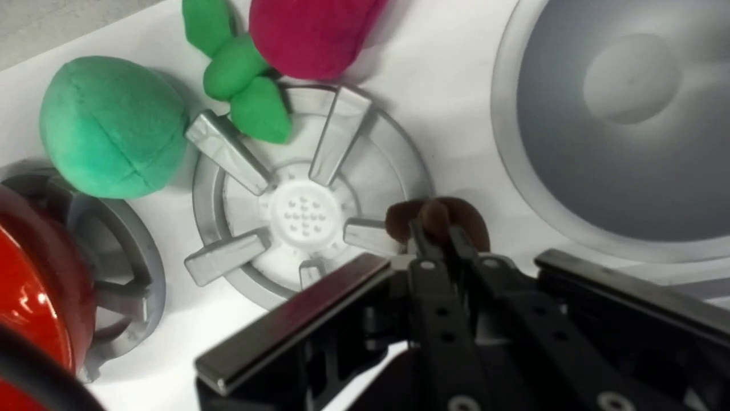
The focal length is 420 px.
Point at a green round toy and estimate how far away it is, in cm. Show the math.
Position in the image: (110, 128)
Endpoints: (107, 197), (119, 59)
Apparent span = sqrt((119 - 107)^2 + (197 - 59)^2) = 139 px
Actual span ≈ 6.3 cm
Distance = focal length * actual span / apparent span = 420 * 6.3 / 139 = 19.0 cm
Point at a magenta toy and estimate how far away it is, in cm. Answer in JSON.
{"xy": [314, 35], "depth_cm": 16.6}
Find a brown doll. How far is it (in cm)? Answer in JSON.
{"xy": [471, 221], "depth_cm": 17.3}
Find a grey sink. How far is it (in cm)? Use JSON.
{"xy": [507, 113], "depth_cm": 19.4}
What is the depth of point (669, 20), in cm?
18.3
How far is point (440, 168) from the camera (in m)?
0.211
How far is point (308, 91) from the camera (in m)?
0.201
